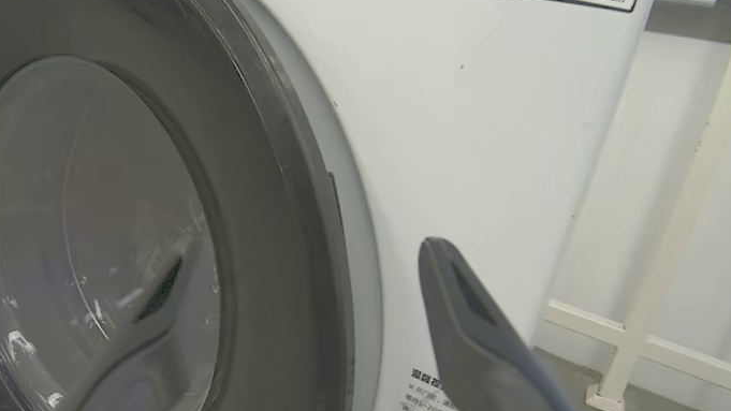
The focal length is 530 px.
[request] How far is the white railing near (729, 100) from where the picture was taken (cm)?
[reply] 84.8 cm
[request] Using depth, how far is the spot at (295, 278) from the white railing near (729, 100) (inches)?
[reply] 34.0 in
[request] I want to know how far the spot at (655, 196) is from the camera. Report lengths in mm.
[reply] 979 mm
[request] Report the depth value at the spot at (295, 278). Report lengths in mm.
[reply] 238 mm
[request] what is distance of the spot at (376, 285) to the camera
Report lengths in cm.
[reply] 26.5 cm
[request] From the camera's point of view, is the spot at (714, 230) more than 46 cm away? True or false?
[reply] true
